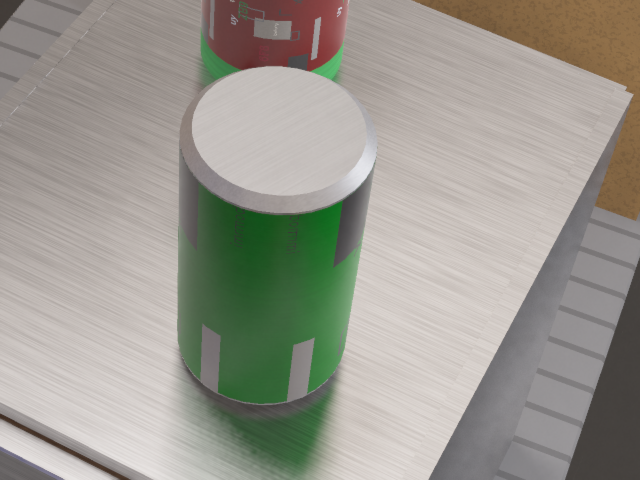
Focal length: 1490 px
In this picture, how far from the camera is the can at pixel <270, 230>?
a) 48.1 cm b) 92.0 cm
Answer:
a
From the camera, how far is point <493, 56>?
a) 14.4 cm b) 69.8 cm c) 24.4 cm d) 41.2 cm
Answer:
b
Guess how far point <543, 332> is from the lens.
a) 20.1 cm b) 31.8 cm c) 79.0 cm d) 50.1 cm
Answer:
c
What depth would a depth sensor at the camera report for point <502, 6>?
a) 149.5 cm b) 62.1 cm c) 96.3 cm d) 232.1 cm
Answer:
c
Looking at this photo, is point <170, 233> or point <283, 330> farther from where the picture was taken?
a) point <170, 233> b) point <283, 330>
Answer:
a
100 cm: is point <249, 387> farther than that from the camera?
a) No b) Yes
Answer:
a
